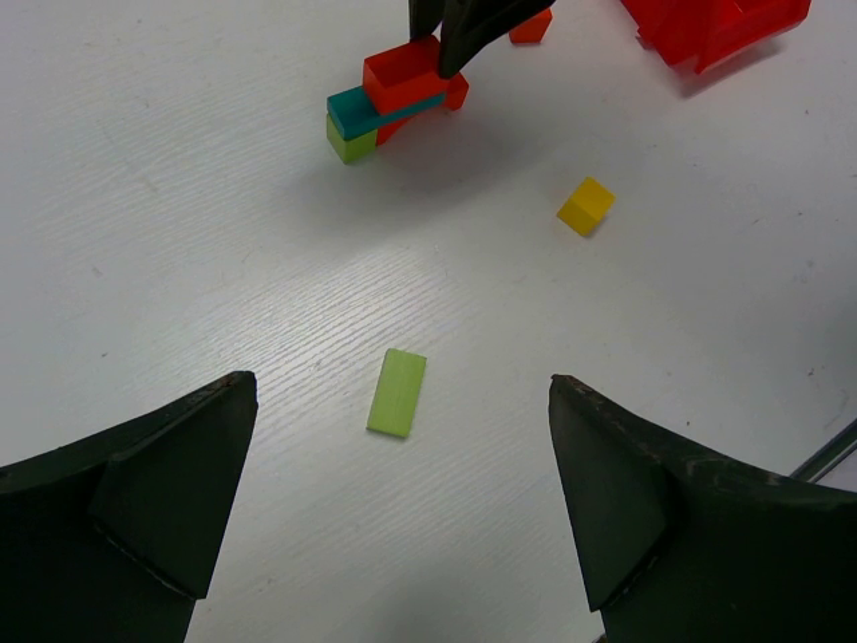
- If the camera image were flipped horizontally, on which side of the teal block at pixel column 355, row 117 would the yellow cube at pixel column 591, row 201 appear, left or right?
Options: left | right
- left
- If the red block at pixel column 399, row 77 and the yellow cube at pixel column 591, row 201 were swept rightward together in the camera's view, which of the yellow cube at pixel column 591, row 201 or the red block at pixel column 399, row 77 would be at the back, liable to be bumped from behind?
Options: the red block | the yellow cube
- the red block
